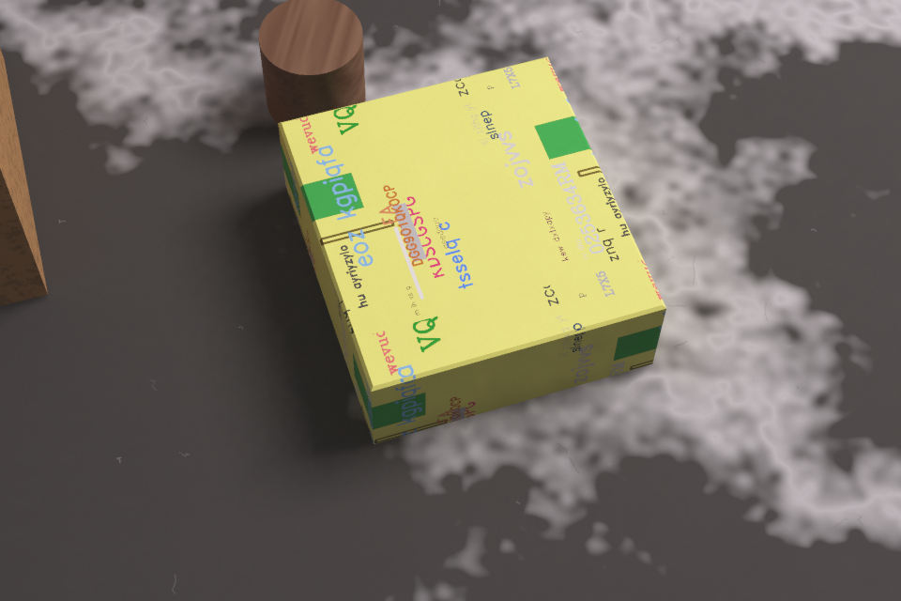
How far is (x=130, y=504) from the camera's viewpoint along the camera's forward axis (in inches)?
15.16

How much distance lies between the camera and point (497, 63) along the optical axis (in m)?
0.461

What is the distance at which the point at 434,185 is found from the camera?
1.318ft

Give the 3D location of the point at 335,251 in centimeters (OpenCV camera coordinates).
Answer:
(-2.9, -1.2, 39.0)

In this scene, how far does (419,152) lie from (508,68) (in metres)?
0.037

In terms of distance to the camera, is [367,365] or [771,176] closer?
[367,365]

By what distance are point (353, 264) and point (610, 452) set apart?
80mm

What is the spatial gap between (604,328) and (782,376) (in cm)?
5.6

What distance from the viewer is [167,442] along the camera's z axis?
0.394m

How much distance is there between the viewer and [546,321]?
0.381 metres

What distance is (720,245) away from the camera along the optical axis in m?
0.428

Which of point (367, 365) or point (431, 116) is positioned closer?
point (367, 365)

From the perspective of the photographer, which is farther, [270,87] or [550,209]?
[270,87]

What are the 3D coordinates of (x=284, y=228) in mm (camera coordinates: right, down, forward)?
(-45, -20, 429)

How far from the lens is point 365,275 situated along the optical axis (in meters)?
0.387

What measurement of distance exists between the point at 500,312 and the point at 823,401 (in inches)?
3.51

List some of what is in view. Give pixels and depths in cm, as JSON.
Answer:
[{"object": "cylinder", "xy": [312, 58], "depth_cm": 42.6}]

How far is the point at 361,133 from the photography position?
41.0cm
